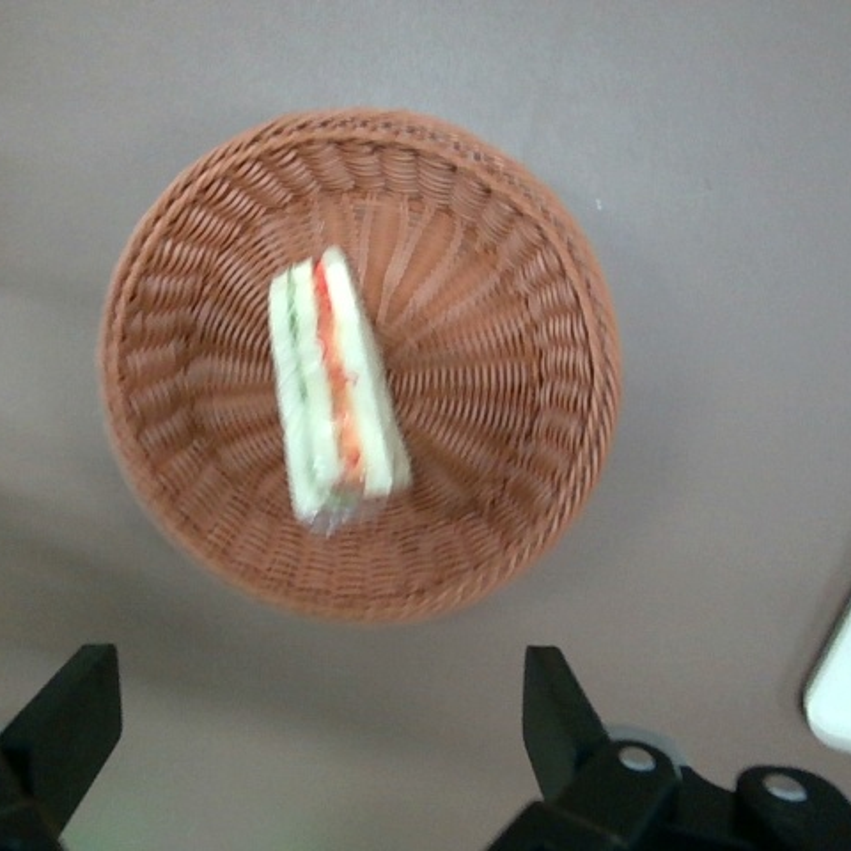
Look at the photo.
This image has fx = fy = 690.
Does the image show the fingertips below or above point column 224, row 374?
Below
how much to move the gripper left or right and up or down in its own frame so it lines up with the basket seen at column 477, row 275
7.2 cm right / 10.4 cm up
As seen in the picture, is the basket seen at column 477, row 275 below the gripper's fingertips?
No
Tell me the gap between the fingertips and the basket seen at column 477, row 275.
About 29.0 cm
